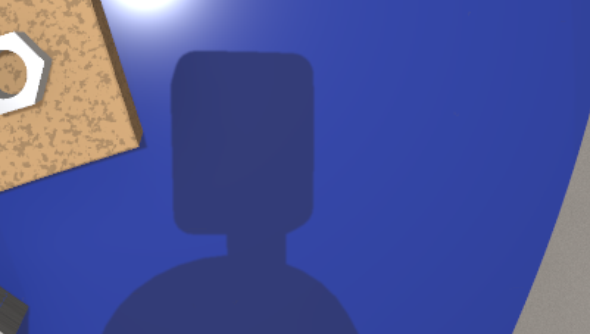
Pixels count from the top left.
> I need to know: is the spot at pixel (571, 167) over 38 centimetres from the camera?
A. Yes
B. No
B
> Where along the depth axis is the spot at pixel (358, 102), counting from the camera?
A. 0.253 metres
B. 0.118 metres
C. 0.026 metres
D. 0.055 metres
A
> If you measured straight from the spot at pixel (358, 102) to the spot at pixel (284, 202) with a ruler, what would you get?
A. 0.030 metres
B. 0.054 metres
B
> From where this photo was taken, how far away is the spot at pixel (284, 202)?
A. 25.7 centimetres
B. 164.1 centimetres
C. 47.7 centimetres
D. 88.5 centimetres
A
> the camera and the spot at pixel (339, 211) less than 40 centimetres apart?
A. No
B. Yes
B
